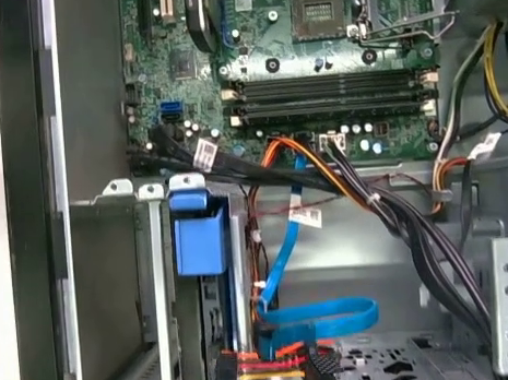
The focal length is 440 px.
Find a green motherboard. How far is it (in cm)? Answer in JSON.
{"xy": [287, 70], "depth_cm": 34.1}
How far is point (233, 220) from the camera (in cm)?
21.6
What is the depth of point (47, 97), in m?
0.199
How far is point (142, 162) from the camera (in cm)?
30.6
